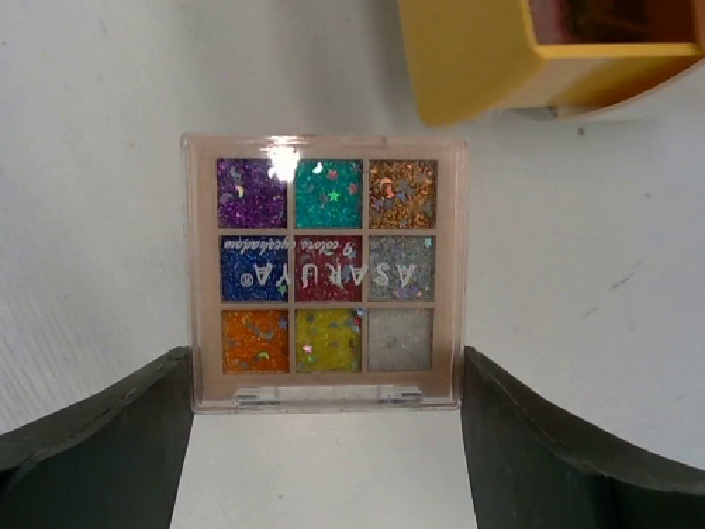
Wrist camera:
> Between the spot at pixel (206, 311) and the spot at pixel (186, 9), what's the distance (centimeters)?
About 22.4 centimeters apart.
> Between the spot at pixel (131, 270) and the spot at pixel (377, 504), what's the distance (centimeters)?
About 19.6 centimeters apart.
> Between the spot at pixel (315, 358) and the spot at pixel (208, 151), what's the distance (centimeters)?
About 6.0 centimeters apart.
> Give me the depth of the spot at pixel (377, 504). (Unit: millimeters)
Looks like 323 millimeters.
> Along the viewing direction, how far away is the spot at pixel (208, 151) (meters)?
It's about 0.142 meters away.
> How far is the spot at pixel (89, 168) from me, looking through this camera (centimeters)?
Looks like 28.5 centimeters.
